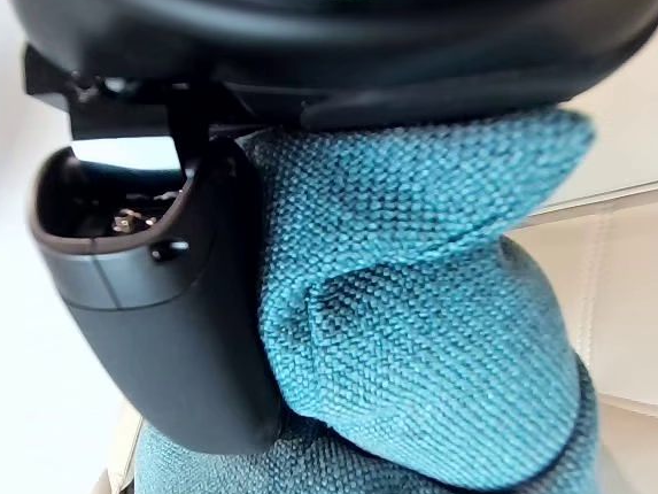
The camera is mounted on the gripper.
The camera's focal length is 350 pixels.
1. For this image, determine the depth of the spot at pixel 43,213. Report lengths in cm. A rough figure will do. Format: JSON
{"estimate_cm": 5}
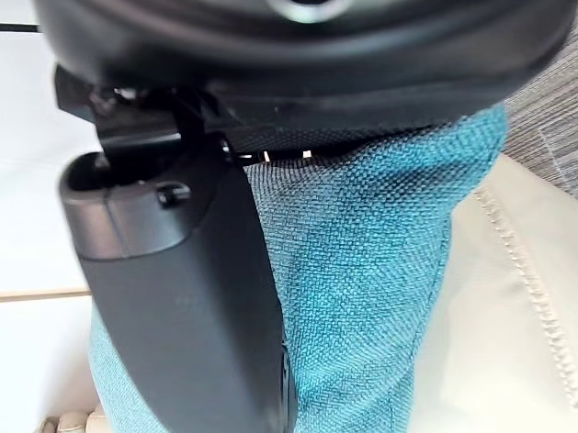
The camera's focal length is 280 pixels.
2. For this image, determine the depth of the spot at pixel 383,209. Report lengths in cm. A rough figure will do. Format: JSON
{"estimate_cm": 8}
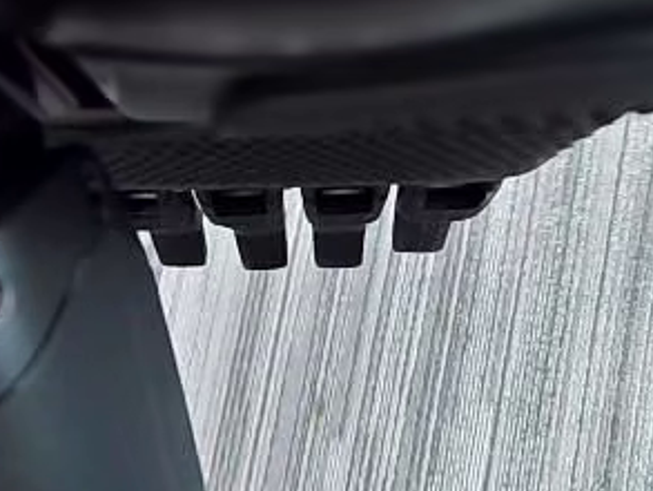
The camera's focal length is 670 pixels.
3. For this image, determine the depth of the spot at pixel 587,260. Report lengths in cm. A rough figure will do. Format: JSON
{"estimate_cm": 56}
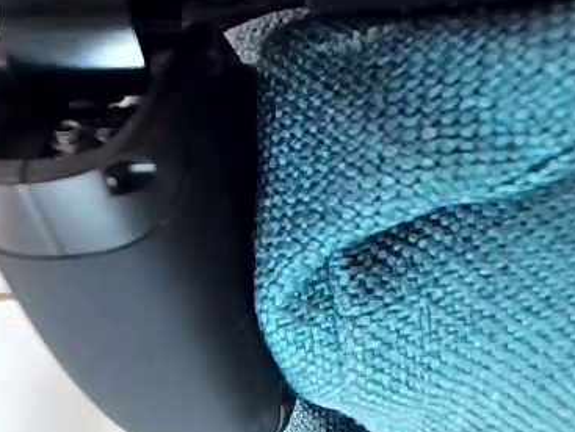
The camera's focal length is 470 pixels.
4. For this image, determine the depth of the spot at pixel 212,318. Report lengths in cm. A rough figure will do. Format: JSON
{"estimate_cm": 6}
